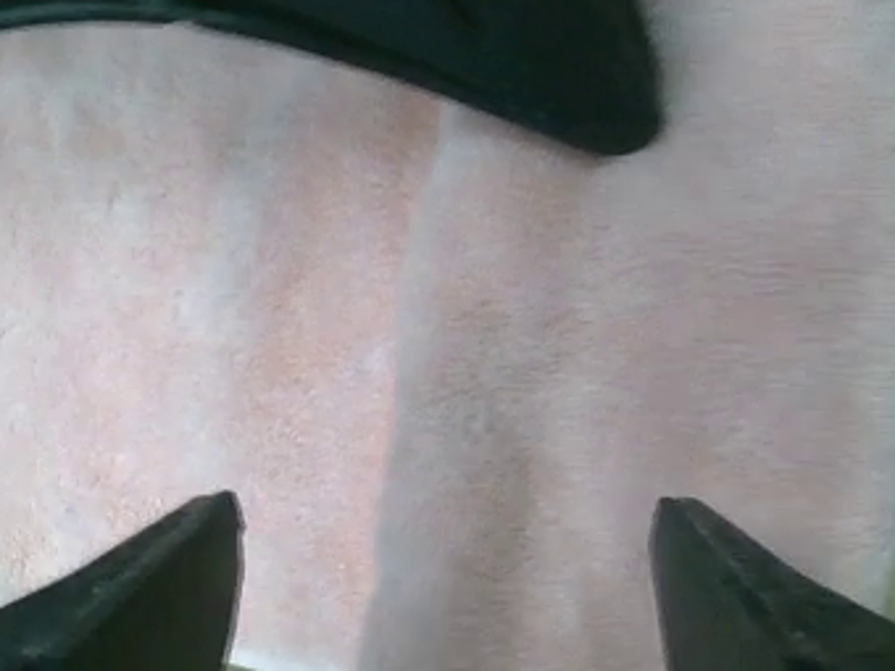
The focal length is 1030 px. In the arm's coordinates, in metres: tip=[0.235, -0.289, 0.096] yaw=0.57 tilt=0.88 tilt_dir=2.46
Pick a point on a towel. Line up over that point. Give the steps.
Towel: pixel (690, 282)
Where the gripper would land: (549, 469)
Error right in the image ≈ 0.026 m
Error up in the image ≈ 0.035 m
Image right, in the arm's axes = (cos(yaw), sin(yaw)) = (cos(0.57), sin(0.57)) = (0.842, 0.540)
Image up, in the arm's axes = (-sin(yaw), cos(yaw)) = (-0.540, 0.842)
Move = error right × image right + error up × image up = 0.026 × (0.842, 0.540) + 0.035 × (-0.540, 0.842) = (0.003, 0.044) m
New position = tip + move = (0.235, -0.289) + (0.003, 0.044) = (0.238, -0.245) m
Distance to move = √(0.003² + 0.044²) = 0.044 m
Lined up already (within 0.02 m)? 0.044 ≥ 0.02, so no
